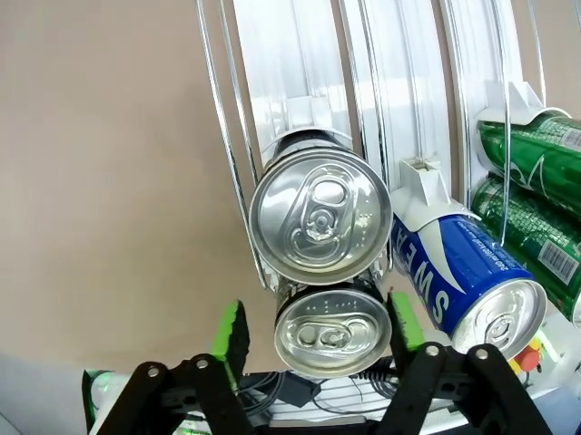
Question: Find the true width of the can at (321, 215). Reply in plain English.
Answer: Roughly 5.0 cm.

Question: Find the distance between the can at (321, 215) and the camera. Reply in plain English.
Answer: 11.4 cm from the camera.

